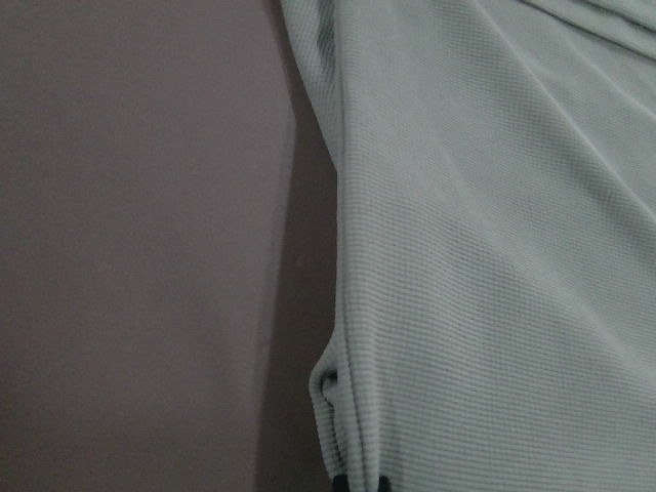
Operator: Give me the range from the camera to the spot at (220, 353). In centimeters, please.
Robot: 16.0
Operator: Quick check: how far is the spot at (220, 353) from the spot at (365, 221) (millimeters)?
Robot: 67
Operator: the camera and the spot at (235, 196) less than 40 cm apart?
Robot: yes
